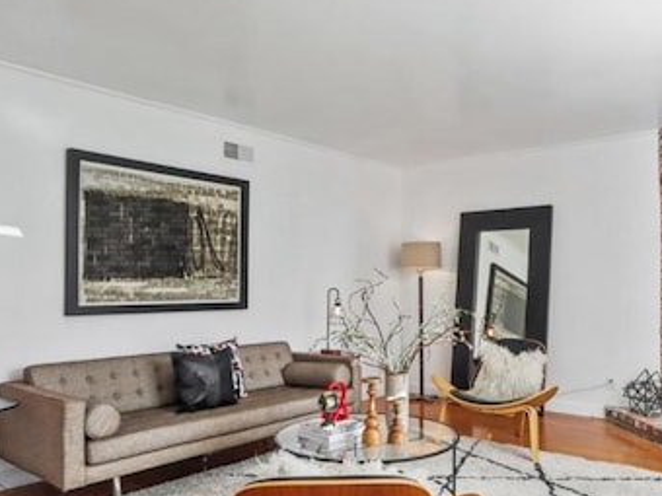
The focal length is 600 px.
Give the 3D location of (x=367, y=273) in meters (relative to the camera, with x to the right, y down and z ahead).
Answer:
(0.39, 0.27, 6.21)

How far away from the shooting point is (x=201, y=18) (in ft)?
10.1

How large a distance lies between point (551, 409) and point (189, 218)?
361 centimetres

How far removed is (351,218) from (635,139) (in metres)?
2.67

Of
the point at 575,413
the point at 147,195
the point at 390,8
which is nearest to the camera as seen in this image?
the point at 390,8

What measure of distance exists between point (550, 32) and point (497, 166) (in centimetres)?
291

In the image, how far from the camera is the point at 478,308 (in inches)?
229

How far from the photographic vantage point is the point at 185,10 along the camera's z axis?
2991 millimetres

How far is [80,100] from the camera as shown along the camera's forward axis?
4.08 meters

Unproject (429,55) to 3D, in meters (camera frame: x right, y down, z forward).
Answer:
(0.56, -1.08, 3.46)

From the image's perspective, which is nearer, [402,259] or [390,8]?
[390,8]

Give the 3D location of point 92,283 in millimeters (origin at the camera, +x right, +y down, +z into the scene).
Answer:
(-1540, 241, 4031)

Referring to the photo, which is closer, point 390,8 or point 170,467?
point 390,8

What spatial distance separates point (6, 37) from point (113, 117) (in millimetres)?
937

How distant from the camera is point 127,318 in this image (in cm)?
423

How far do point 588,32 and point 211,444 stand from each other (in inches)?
122

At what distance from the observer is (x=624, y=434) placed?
4497 millimetres

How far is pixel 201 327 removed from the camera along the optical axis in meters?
4.66

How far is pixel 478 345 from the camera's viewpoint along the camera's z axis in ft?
18.7

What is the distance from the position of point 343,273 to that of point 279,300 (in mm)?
908

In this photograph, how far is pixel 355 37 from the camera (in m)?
3.24

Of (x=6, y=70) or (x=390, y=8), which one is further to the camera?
(x=6, y=70)

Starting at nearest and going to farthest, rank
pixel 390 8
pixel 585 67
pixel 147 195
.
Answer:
pixel 390 8 → pixel 585 67 → pixel 147 195
